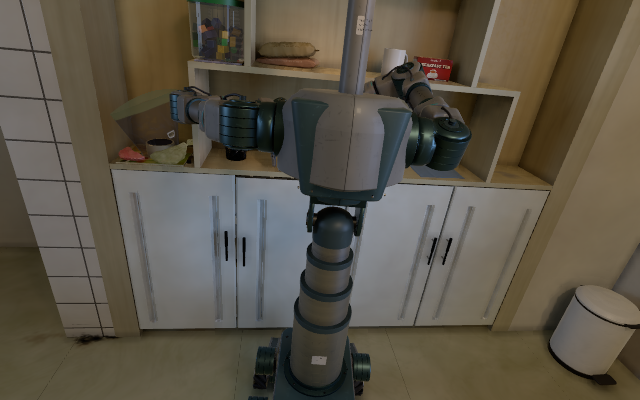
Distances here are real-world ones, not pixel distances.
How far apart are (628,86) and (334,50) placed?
1124 millimetres

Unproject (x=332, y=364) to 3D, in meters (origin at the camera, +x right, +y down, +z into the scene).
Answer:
(0.035, 0.464, 0.959)

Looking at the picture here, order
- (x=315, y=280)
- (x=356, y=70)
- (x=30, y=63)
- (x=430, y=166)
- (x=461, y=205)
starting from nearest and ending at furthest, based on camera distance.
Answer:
(x=356, y=70) < (x=430, y=166) < (x=315, y=280) < (x=30, y=63) < (x=461, y=205)

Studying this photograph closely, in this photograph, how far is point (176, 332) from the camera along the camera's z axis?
1.61m

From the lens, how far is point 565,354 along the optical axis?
5.369ft

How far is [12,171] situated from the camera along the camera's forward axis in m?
1.87

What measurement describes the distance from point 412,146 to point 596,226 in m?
1.40

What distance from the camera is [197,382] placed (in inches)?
55.15

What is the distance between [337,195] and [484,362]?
1432 mm

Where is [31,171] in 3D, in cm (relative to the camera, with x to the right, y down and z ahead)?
(-100.9, -10.0, 119.0)

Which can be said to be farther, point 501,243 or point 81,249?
point 501,243

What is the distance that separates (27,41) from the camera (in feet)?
3.34

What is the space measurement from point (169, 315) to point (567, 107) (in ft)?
6.31

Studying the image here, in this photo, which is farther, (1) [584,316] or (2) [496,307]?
(2) [496,307]

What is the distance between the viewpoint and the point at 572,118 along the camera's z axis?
1.37 metres

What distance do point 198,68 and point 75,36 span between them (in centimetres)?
35.2

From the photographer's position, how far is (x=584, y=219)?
61.07 inches

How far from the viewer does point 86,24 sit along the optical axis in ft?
3.38

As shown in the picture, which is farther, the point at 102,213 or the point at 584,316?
the point at 584,316

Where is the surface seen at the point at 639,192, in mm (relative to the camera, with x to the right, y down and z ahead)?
(1424, -33, 1517)

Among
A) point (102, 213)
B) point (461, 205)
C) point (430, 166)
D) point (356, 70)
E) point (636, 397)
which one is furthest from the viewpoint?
point (636, 397)

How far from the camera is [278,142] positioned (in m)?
0.73

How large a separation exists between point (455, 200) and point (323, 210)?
82.0cm
